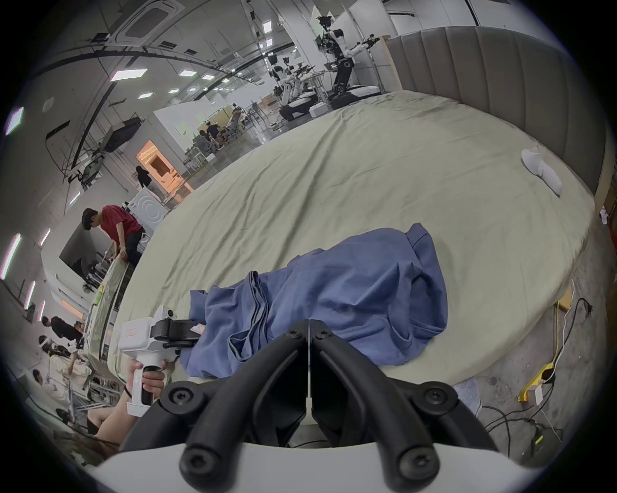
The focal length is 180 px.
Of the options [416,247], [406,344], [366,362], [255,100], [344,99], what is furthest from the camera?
[255,100]

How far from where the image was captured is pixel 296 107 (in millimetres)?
3015

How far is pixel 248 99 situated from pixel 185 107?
266.8 cm

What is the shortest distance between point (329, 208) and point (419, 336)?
25.6cm

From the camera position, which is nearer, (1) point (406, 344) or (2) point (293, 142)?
(1) point (406, 344)

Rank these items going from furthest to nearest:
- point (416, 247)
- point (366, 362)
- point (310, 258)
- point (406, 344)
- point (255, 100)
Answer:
point (255, 100) > point (310, 258) > point (416, 247) > point (406, 344) > point (366, 362)

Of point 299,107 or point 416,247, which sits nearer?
point 416,247

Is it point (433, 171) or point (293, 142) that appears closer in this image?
point (433, 171)

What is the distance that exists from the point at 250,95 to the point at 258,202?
7.386 meters

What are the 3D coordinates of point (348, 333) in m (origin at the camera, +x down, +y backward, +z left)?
(0.080, -0.153, -0.036)

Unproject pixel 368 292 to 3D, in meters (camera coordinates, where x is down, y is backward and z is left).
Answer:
(0.039, -0.149, -0.051)

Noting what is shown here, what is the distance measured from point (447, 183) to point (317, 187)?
0.267 m

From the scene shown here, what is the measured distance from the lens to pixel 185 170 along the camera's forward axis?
5701 mm

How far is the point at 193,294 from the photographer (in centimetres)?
29.0

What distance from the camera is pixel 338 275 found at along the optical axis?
0.602 feet

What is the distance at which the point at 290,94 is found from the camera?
2.961 m

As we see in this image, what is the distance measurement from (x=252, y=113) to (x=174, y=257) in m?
7.203

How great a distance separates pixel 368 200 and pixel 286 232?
159mm

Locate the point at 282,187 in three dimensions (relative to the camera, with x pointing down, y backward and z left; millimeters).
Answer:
(-154, -455, 67)

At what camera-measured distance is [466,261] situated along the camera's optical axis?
0.563ft

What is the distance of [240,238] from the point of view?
394 mm

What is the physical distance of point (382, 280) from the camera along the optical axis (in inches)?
5.74

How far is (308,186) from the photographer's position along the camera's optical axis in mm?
403
